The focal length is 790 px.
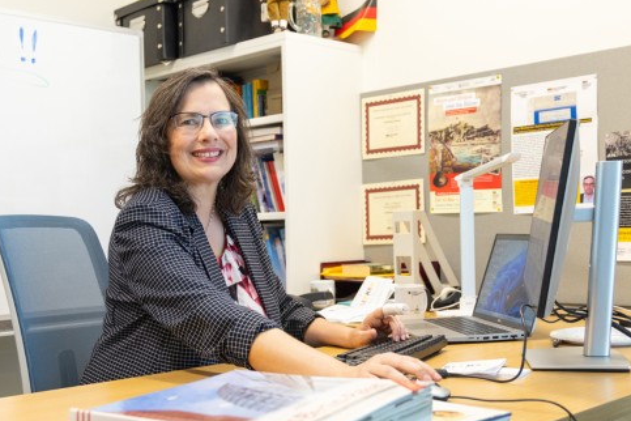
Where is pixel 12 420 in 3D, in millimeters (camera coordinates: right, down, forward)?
(-398, 275, 1027)

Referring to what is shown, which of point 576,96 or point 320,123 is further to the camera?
point 320,123

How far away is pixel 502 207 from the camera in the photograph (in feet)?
7.90

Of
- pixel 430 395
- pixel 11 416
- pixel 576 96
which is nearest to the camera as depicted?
pixel 430 395

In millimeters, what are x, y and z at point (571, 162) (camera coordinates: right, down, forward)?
(376, -70, 1172)

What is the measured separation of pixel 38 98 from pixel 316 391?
6.91ft

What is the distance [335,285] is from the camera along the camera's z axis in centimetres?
262

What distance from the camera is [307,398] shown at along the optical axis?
2.34 feet

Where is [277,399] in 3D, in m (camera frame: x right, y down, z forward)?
(-0.03, 0.17, 0.72)

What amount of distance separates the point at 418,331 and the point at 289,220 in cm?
106

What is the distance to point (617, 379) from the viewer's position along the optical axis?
45.5 inches

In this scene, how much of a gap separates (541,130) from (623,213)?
34 centimetres

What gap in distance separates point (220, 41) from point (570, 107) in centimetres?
132

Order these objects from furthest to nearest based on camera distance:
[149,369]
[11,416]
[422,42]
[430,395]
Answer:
1. [422,42]
2. [149,369]
3. [11,416]
4. [430,395]

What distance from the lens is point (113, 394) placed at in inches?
46.4

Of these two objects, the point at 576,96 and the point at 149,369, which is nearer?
the point at 149,369

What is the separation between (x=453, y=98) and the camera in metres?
2.54

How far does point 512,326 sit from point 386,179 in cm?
119

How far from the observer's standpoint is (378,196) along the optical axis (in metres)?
2.80

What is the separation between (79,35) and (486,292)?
164cm

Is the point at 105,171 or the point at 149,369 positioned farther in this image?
the point at 105,171

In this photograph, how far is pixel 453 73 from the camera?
262 centimetres

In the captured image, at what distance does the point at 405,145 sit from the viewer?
2694 mm
